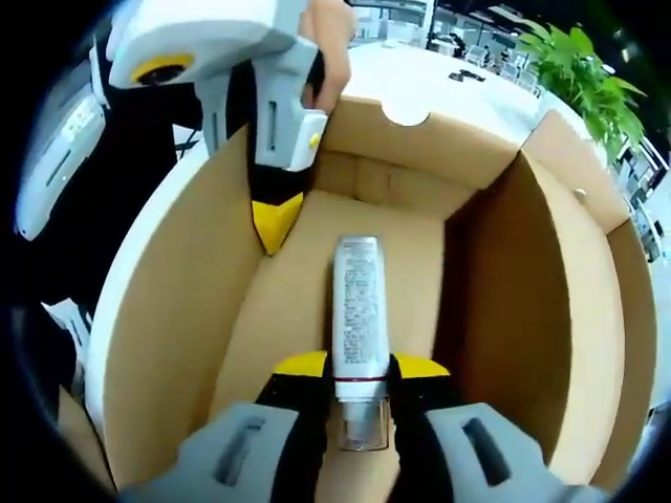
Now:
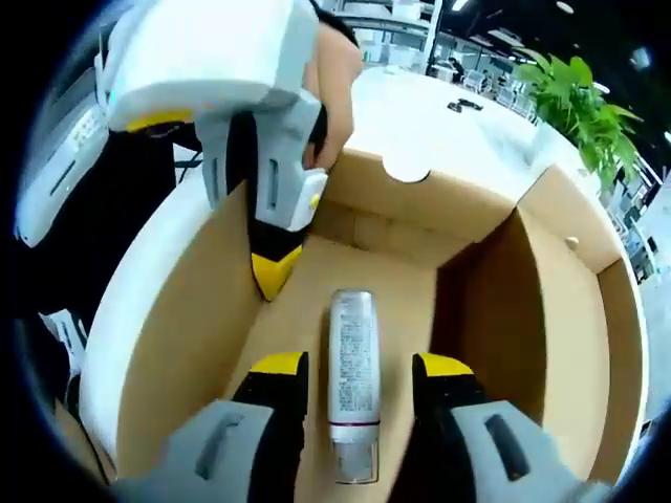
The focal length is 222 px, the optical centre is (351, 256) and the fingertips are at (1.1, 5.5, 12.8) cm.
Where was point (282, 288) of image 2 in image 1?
[284, 242]
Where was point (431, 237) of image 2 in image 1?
[435, 185]
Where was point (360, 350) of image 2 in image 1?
[366, 295]
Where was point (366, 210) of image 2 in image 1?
[367, 156]
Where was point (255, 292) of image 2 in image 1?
[255, 245]
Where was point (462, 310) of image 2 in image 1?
[472, 263]
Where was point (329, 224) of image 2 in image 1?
[332, 176]
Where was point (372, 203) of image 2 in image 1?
[373, 149]
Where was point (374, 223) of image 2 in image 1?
[377, 172]
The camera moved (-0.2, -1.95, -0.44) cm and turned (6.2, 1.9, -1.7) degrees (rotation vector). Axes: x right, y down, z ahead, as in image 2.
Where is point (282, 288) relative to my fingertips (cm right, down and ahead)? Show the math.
In image 1: (284, 242)
Lens distortion: too large to triangulate
Estimated depth ≈ 16.4 cm
Right of the camera ≈ -5.3 cm
Down from the camera ≈ 2.5 cm
Offset = (right, down, depth) - fingertips = (-5.3, 2.5, 16.4) - (1.1, 5.5, 12.8) = (-6.4, -3.0, 3.6) cm
Between the fingers? no
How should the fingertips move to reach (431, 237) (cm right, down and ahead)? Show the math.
In image 1: (435, 185)
Lens distortion: too large to triangulate
Estimated depth ≈ 15.4 cm
Right of the camera ≈ 5.9 cm
Down from the camera ≈ -1.4 cm
Offset = (right, down, depth) - fingertips = (5.9, -1.4, 15.4) - (1.1, 5.5, 12.8) = (4.8, -6.9, 2.6) cm
Between the fingers? no
